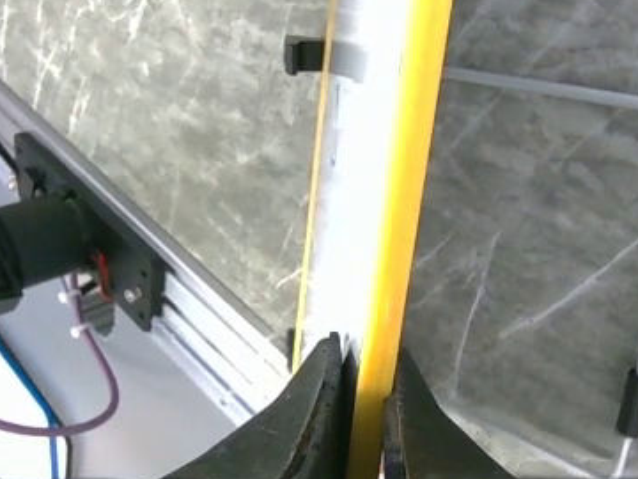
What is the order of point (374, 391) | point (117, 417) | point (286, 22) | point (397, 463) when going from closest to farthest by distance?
point (397, 463) → point (374, 391) → point (286, 22) → point (117, 417)

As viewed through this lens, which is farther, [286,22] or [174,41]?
[174,41]

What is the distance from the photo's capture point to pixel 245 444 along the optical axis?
90 millimetres

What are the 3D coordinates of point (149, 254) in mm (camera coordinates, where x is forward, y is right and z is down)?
(497, -116, 11)

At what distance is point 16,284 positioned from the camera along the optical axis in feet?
1.650

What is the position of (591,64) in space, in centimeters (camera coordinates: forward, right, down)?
(23.8, 9.5, -6.1)

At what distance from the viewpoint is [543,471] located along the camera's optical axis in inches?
12.03

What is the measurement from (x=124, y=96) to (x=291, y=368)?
208 millimetres

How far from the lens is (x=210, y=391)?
0.505 m

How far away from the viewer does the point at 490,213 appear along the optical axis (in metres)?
0.287

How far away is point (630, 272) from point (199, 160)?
0.881 feet

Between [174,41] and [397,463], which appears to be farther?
[174,41]

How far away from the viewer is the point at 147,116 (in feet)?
1.506

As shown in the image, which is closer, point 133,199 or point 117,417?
point 133,199

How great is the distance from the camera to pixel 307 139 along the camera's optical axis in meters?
0.357

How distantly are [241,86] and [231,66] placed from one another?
0.012 meters

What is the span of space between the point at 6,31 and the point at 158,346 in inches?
10.75

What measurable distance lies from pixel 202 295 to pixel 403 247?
380 mm

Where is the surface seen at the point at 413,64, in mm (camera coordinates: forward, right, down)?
(97, 13, -24)

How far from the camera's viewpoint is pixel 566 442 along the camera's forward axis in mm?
291

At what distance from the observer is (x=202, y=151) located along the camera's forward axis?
0.427 m

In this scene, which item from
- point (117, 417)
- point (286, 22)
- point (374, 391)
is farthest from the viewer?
point (117, 417)

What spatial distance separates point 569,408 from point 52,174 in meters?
0.435
